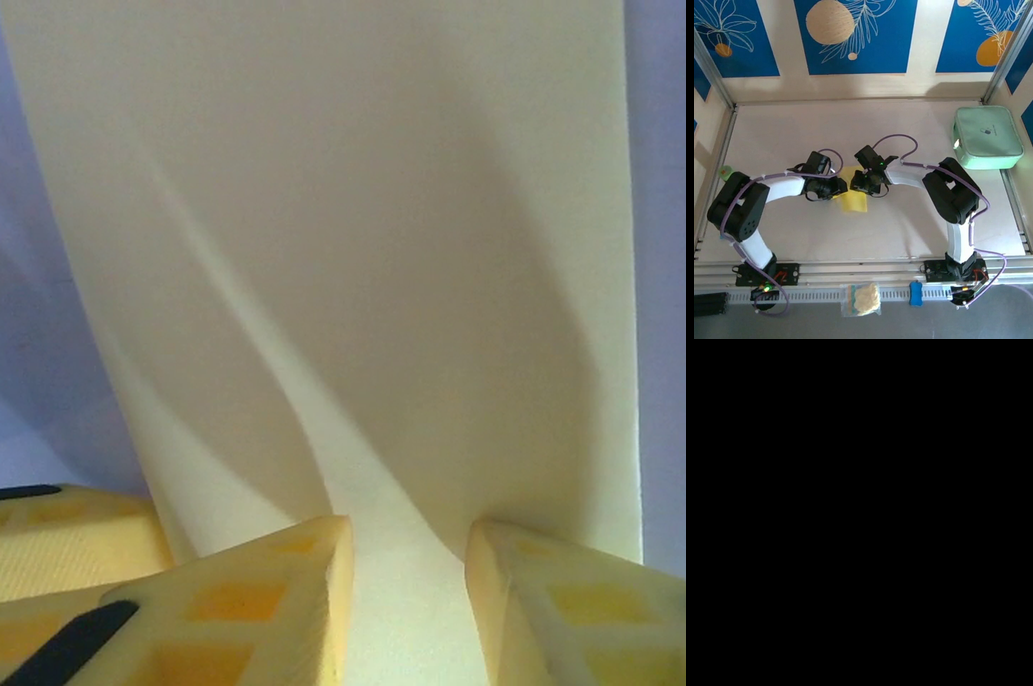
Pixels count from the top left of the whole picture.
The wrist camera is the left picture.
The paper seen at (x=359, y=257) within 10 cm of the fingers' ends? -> yep
